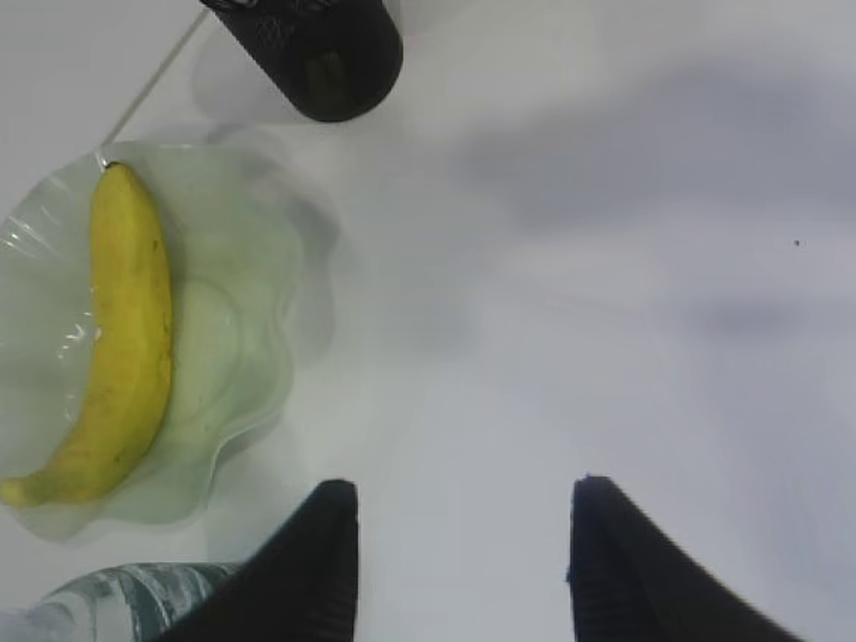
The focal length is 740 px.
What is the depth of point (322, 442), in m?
0.40
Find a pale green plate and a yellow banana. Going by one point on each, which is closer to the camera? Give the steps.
Pale green plate: at (232, 247), depth ≈ 43.5 cm
Yellow banana: at (112, 435), depth ≈ 38.2 cm
Compare the depths: 38.2 < 43.5
Closer: yellow banana
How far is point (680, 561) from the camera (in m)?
0.09
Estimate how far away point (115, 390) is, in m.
0.39
